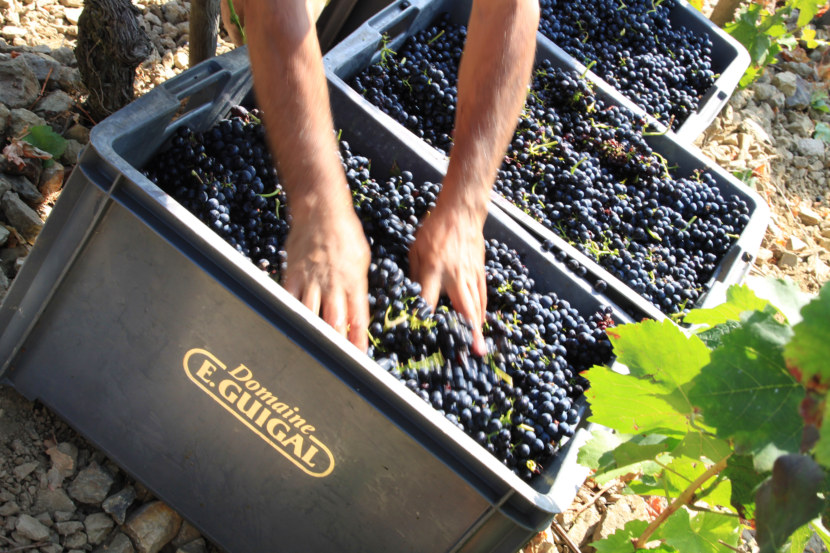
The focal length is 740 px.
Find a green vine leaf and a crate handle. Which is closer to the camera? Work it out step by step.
Green vine leaf: pixel (752, 389), depth: about 56.2 cm
Crate handle: pixel (193, 83), depth: about 93.6 cm
Depths: 56.2 < 93.6
Closer: green vine leaf
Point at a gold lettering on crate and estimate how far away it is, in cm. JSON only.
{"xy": [260, 412], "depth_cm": 81.8}
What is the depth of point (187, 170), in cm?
92.0
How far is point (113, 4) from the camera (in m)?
1.134
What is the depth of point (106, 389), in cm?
90.3
